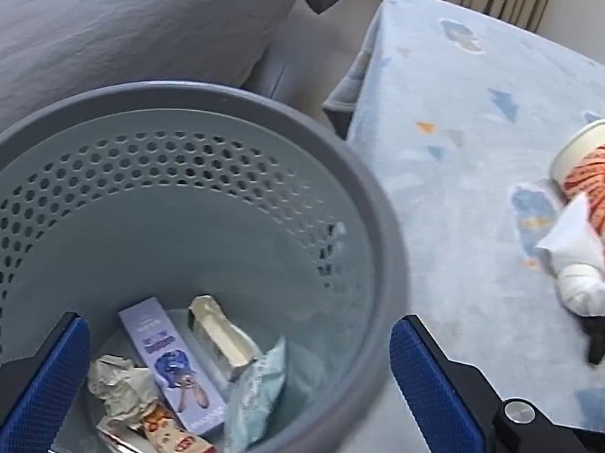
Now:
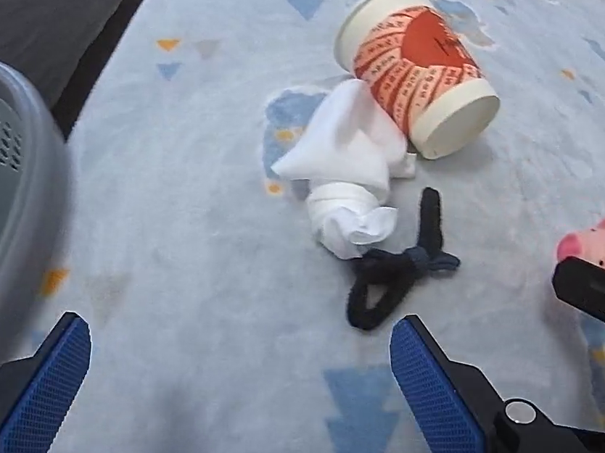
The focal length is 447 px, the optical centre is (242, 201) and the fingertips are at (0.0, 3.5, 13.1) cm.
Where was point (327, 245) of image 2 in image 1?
[574, 307]
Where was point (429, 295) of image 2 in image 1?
out of view
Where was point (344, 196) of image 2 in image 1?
[590, 274]
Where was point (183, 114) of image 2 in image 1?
[459, 195]
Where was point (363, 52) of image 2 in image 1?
[576, 173]
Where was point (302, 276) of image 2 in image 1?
[557, 328]
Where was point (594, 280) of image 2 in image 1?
out of view
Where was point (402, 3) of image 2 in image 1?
[603, 138]
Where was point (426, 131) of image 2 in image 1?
out of view
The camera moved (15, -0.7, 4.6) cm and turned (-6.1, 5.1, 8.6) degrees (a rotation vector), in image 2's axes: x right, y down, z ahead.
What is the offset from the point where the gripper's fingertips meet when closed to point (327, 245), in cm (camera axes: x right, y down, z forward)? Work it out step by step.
Match in image 1: (574, 307)
Lens distortion: too large to triangulate
Depth by eye ≈ 18.2 cm
Right of the camera = (x - centre x) · depth / focal length = (327 - 242) · 18.2 / 447 = 3.5 cm
Down from the camera = (y - centre y) · depth / focal length = (245 - 201) · 18.2 / 447 = 1.8 cm
From the fingertips = (right, down, depth) - fingertips = (3.5, 1.8, 18.2) - (0.0, 3.5, 13.1) = (3.5, -1.7, 5.1) cm
Between the fingers? no
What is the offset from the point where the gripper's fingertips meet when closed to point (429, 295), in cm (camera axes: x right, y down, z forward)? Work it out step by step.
Match in image 1: out of view, so can't triangulate
Depth by eye ≈ 18.1 cm
Right of the camera ≈ 8.2 cm
Down from the camera ≈ 4.1 cm
From the fingertips = (right, down, depth) - fingertips = (8.2, 4.1, 18.1) - (0.0, 3.5, 13.1) = (8.2, 0.6, 5.0) cm
Between the fingers? no
